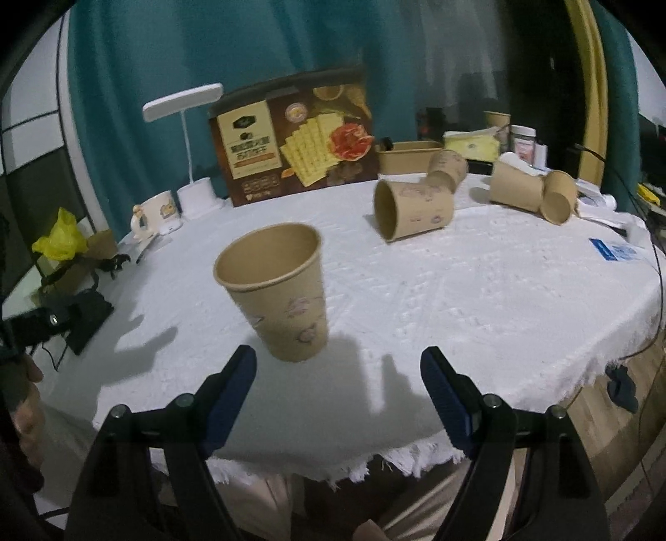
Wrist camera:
Relative to the camera, is pixel column 471, row 306 farther off than pixel column 465, row 220? No
i need the depth for pixel column 438, row 443
(Unit: metres) 0.122
How far does the camera sit from pixel column 248, row 73 in metres? 0.426
Checking: how far is pixel column 383, row 331 from my camera right now in metres? 0.196
Tell me the distance between the camera and pixel column 164, row 230. (Unit: metres) 0.476
Tell me the distance from the viewpoint to pixel column 163, row 363. (Unit: metres) 0.194
